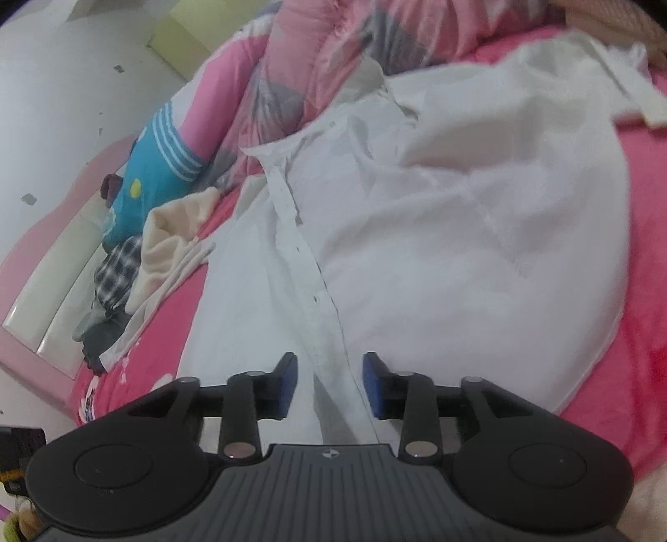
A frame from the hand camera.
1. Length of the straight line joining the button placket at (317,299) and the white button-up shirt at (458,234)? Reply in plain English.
It's about 9.1 cm.
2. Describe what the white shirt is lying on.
The white shirt is lying on a bright pink bed cover.
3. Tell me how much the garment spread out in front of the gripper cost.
Can't tell from the photo.
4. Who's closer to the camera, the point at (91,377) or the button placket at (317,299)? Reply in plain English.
Pretty sure it's the button placket at (317,299).
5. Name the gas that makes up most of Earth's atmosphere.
Nitrogen.
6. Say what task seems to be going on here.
The gripper seems to be about to fold or straighten a garment on a bed.
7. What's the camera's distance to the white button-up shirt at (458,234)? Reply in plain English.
Around 16.8 cm.
